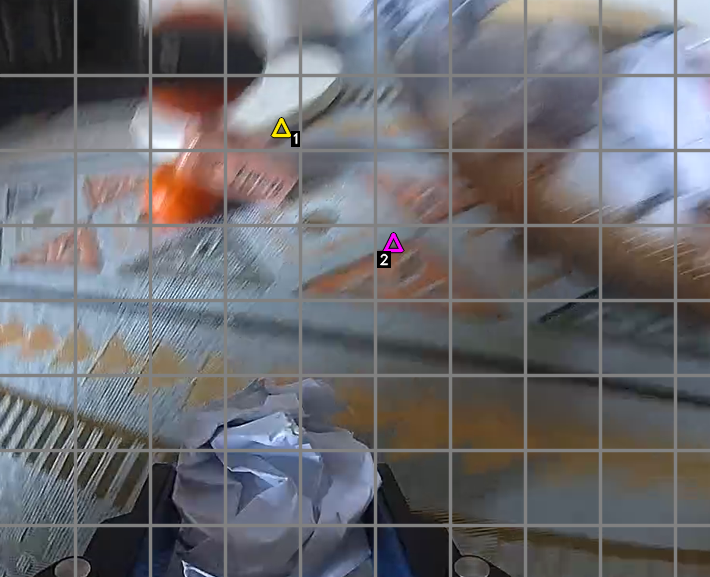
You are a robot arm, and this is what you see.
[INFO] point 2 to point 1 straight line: 5.0 in
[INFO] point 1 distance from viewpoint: 11.9 in
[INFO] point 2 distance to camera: 9.1 in
